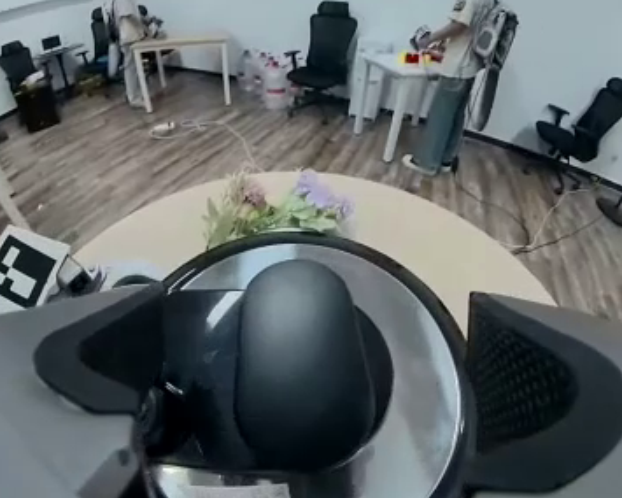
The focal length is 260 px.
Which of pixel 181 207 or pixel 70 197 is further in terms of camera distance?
pixel 70 197

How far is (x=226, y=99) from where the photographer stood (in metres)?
2.703

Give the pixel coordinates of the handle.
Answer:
(291, 363)

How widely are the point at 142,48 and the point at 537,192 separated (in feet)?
13.598

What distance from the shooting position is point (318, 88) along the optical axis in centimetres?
218.3

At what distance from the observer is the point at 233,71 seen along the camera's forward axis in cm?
315.8

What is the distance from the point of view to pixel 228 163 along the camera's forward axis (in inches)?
78.38

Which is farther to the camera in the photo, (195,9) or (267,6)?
(195,9)

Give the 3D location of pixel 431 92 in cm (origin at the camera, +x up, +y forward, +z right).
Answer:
(164.1, 237.2, 135.1)

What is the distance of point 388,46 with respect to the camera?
6.882 feet

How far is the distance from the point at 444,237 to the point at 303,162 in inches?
65.68

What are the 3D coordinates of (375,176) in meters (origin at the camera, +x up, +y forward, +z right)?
(0.550, 1.968, 0.509)

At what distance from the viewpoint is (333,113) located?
271.2 cm

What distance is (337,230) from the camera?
1.845 feet

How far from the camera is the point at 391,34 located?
6.734ft

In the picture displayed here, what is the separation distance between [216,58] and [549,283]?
4.627m

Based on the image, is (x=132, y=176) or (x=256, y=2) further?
(x=256, y=2)

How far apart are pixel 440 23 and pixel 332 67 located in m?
1.239
